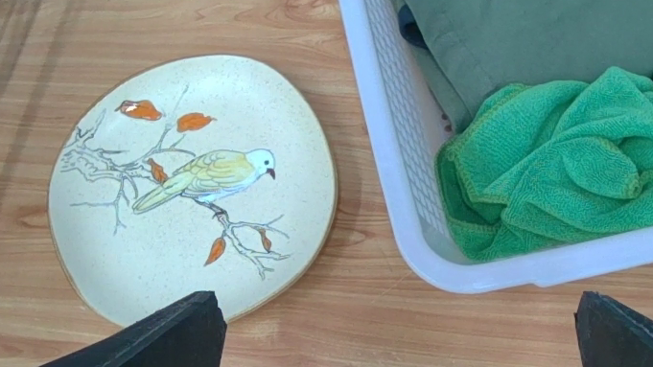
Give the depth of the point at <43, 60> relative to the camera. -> Somewhere near 52.9 centimeters.
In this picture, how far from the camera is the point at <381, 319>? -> 39.9 centimeters, roughly.
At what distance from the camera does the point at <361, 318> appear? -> 40.2 centimeters, roughly.
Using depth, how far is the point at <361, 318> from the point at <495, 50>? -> It's about 19.5 centimeters.
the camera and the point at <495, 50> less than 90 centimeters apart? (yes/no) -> Yes.
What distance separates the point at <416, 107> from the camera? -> About 41.5 centimeters from the camera.
